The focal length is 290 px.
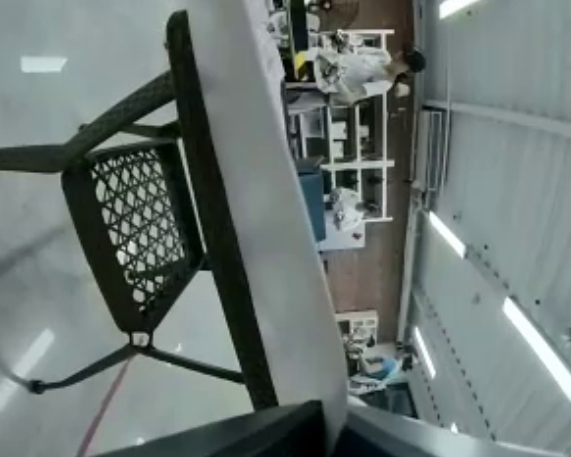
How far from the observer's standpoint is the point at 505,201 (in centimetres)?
241.2

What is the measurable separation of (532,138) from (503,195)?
25.01 inches

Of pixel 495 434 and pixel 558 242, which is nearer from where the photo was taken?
pixel 558 242

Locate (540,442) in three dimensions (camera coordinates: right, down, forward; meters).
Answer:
(2.580, 2.148, 1.900)

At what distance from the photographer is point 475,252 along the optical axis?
2916 millimetres

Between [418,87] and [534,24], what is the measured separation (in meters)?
1.80

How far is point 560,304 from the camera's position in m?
1.84

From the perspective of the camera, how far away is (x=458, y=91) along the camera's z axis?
9.021 feet

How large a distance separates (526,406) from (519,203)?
2146 mm

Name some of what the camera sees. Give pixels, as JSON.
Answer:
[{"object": "tablecloth", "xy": [256, 138]}]

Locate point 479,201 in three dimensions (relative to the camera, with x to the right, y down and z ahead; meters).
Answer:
(2.045, -0.332, 2.762)

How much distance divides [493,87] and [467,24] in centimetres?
74.2

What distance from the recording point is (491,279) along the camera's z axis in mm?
2682

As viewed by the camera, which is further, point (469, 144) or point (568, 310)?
point (469, 144)

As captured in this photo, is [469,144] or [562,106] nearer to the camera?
[562,106]

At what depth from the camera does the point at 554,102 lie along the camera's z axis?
5.497 ft

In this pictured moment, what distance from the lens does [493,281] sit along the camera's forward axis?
2.65m

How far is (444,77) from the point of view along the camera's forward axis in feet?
9.56
